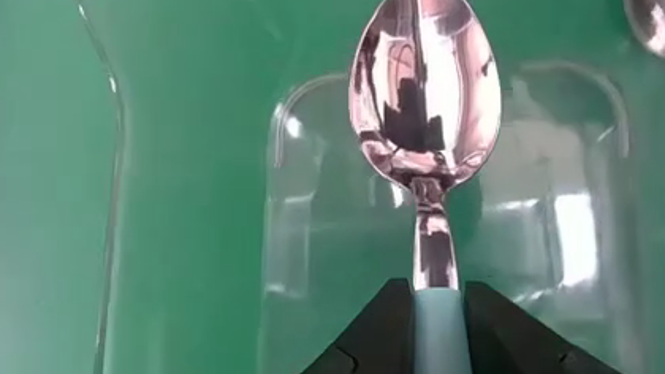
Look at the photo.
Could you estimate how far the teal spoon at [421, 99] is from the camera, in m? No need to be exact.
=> About 0.13m
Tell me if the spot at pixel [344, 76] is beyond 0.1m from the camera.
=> Yep
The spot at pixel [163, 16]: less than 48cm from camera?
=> Yep
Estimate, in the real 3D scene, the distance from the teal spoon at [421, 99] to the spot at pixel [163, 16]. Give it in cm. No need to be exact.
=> About 18cm
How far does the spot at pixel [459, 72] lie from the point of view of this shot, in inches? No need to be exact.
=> About 5in
